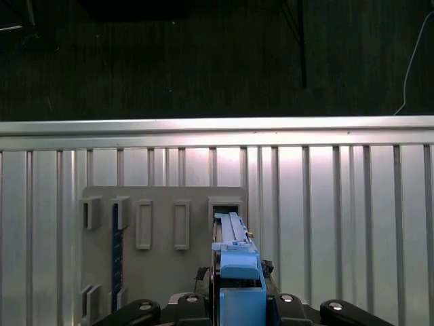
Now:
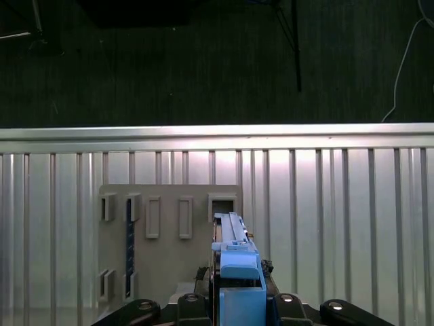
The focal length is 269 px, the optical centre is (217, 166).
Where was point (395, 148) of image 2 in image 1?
[424, 144]
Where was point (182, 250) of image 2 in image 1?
[178, 263]
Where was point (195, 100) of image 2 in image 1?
[195, 97]
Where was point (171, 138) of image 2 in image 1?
[165, 133]
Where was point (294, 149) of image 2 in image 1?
[308, 146]
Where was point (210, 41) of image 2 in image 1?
[211, 35]
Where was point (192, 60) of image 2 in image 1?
[192, 55]
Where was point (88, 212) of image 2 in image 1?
[70, 219]
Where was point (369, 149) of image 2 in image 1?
[394, 145]
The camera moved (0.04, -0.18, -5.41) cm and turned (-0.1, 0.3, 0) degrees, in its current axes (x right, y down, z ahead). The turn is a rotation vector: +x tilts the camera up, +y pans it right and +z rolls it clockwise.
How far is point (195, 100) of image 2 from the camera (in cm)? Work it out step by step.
In image 1: (195, 97)
Lens distortion: small
Without the rotation = (195, 97) rotated by (0.1, -0.3, 0) degrees = (194, 96)
Shift in y = 96 − 100 = -4 px, too small to triangulate
Depth ≈ 122.1 cm
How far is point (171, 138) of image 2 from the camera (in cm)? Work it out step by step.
In image 1: (165, 133)
Lens distortion: small
Without the rotation = (165, 133) rotated by (0.1, -0.3, 0) degrees = (164, 132)
Shift in x = 164 − 171 = -7 px, too small to triangulate
Depth ≈ 39.9 cm
